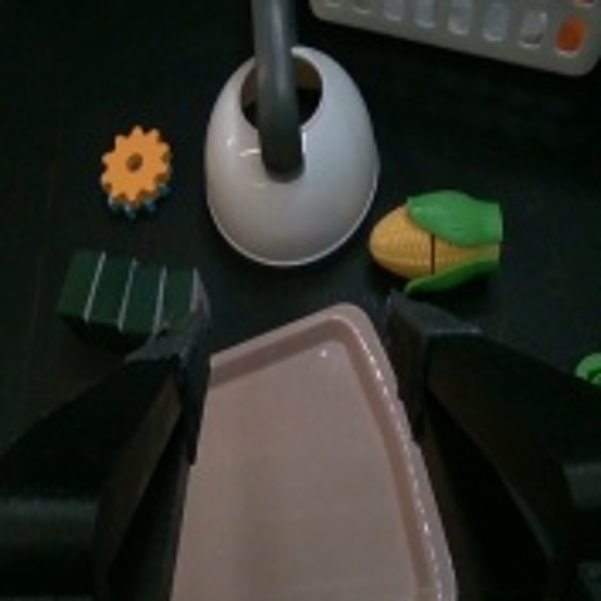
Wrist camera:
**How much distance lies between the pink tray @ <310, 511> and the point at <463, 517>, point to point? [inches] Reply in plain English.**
From the pink tray @ <310, 511> to the point at <463, 517> it is 8.2 in.

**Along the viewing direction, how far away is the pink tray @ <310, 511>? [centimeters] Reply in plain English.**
The pink tray @ <310, 511> appears at a camera distance of 31.1 cm.

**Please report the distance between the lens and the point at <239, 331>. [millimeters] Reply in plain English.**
Looking through the camera, the point at <239, 331> is about 356 mm away.

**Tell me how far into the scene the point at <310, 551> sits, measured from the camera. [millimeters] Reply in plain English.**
The camera is separated from the point at <310, 551> by 303 mm.

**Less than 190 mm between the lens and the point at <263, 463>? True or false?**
false

